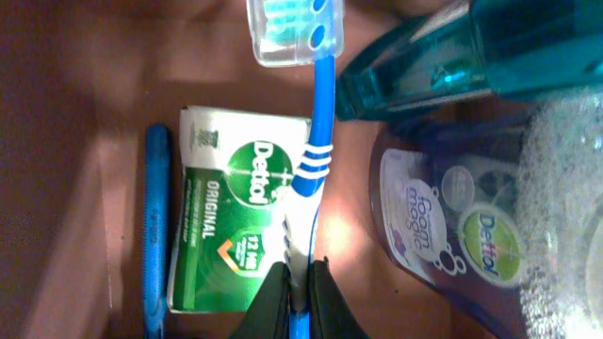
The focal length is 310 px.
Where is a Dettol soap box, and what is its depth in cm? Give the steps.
Position in the image: (241, 146)
Edges: (231, 310), (245, 112)
Span in pixels = √((245 − 231)² + (310 − 112)²) = 198 px
Actual span ≈ 8.3 cm
Distance = focal length × actual span / span in pixels = 310 × 8.3 / 198 = 13.0 cm
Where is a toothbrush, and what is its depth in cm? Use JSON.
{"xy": [155, 140], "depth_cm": 13.5}
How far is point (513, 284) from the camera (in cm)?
8.1
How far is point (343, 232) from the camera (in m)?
0.17
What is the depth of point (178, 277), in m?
0.13
